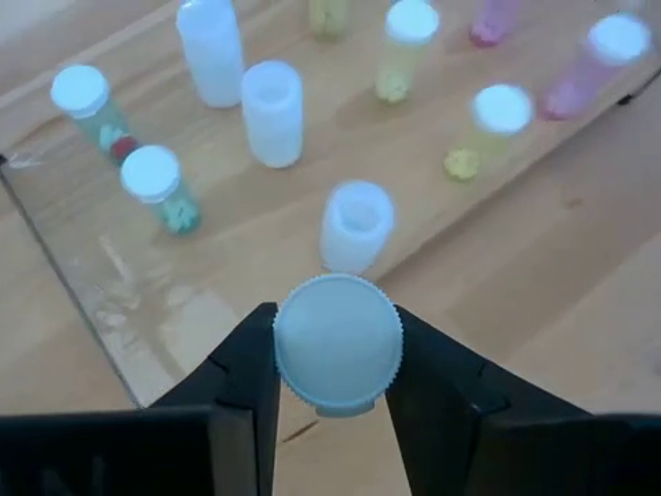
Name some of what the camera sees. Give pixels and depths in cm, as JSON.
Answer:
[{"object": "white-capped bottle", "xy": [338, 342], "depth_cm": 8.9}]

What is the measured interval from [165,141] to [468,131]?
0.18 metres

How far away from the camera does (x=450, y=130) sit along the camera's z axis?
11.57 inches

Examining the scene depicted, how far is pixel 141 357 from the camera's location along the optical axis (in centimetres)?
23.6

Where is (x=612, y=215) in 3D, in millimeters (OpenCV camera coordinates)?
(200, -23, 335)

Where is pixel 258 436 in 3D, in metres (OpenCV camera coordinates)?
(-0.011, 0.028, 0.064)

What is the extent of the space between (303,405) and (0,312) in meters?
0.21

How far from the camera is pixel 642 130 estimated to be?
14.09 inches

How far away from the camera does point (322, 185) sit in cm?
27.5

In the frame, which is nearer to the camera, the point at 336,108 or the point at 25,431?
the point at 25,431

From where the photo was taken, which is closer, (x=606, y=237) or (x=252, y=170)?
(x=252, y=170)

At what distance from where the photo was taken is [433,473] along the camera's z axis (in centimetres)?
7.4

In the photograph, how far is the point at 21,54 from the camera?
33.5 centimetres

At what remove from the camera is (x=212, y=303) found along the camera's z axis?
24.8 centimetres

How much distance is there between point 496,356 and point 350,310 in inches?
9.41

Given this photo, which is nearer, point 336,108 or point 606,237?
point 336,108

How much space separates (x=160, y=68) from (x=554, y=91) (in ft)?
0.92

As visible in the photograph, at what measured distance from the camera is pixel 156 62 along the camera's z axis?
34.2cm
